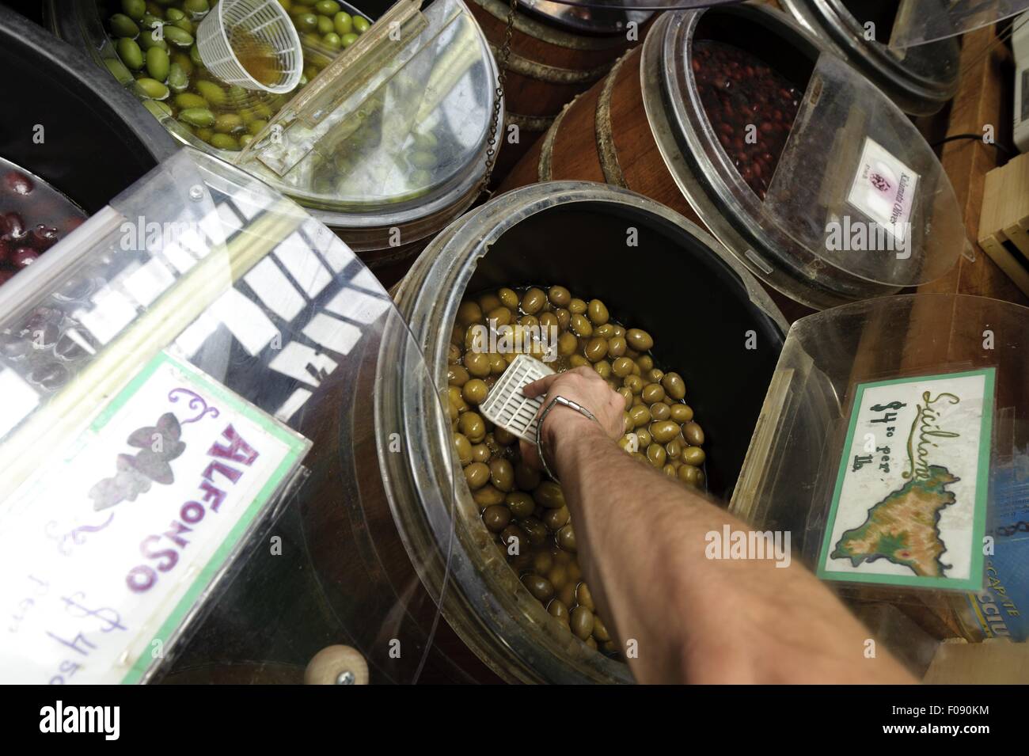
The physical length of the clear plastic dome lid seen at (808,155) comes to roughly 44.1 cm.
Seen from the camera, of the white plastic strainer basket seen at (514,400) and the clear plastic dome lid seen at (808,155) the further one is the clear plastic dome lid.
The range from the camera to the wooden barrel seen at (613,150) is 100.1 cm.
